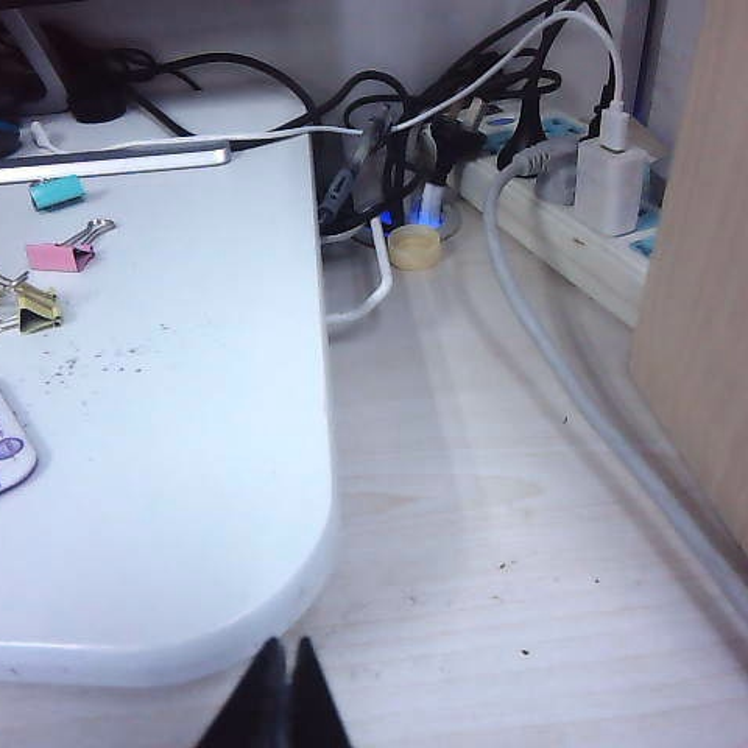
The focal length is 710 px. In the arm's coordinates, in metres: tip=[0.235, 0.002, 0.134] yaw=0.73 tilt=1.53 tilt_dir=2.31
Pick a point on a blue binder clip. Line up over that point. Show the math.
Blue binder clip: pixel (50, 194)
Spot straight below the gripper: below the image
Offset right in the image ≈ -0.166 m
Offset up in the image ≈ 0.305 m
Image right, in the arm's axes = (cos(yaw), sin(yaw)) = (cos(0.73), sin(0.73)) = (0.745, 0.667)
Image up, in the arm's axes = (-sin(yaw), cos(yaw)) = (-0.667, 0.745)
Move = offset right × image right + offset up × image up = -0.166 × (0.745, 0.667) + 0.305 × (-0.667, 0.745) = (-0.327, 0.117) m
Target = tip + move = (0.235, 0.002) + (-0.327, 0.117) = (-0.092, 0.119) m
Length of the move = √((-0.327)² + 0.117²) = 0.347 m
Lined up already (within 0.02 m)? 0.347 ≥ 0.02, so no
